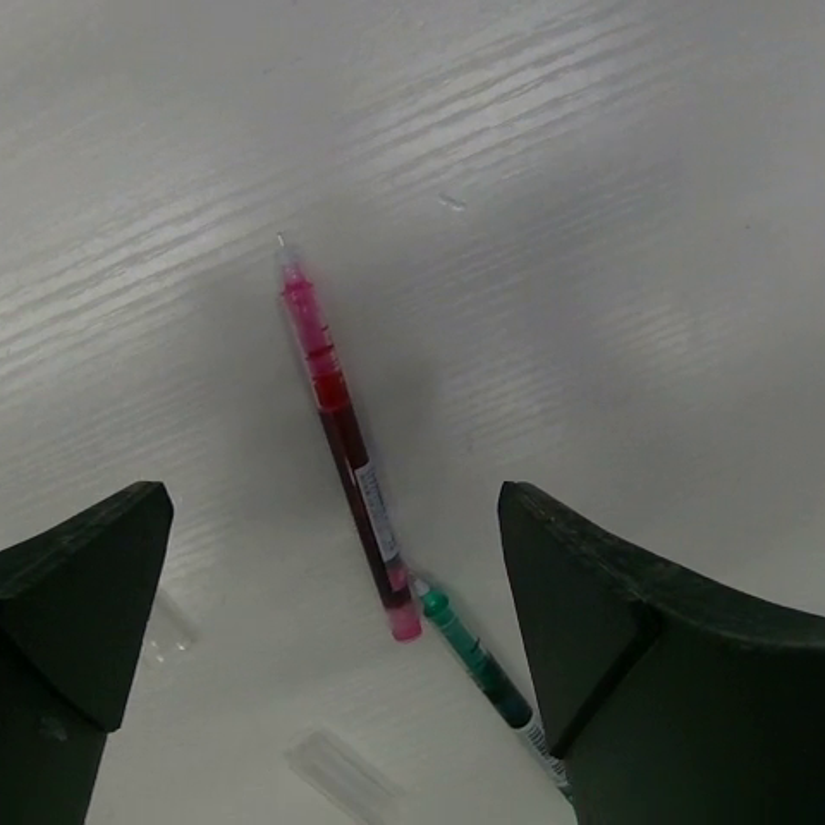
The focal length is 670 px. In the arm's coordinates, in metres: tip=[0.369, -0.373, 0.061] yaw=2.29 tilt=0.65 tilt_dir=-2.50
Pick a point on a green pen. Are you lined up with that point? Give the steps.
Green pen: at (480, 662)
Where the gripper would land, going straight down: (328, 447)
Gap right in the image ≈ 0.045 m
Gap up in the image ≈ -0.071 m
Image right, in the arm's axes = (cos(yaw), sin(yaw)) = (cos(2.29), sin(2.29)) = (-0.659, 0.752)
Image up, in the arm's axes = (-sin(yaw), cos(yaw)) = (-0.752, -0.659)
Move = gap right × image right + gap up × image up = 0.045 × (-0.659, 0.752) + (-0.071) × (-0.752, -0.659) = (0.024, 0.081) m
Target = tip + move = (0.369, -0.373) + (0.024, 0.081) = (0.393, -0.292) m
Distance to move = √(0.024² + 0.081²) = 0.084 m
Lined up (within 0.02 m)? 0.084 ≥ 0.02, so no
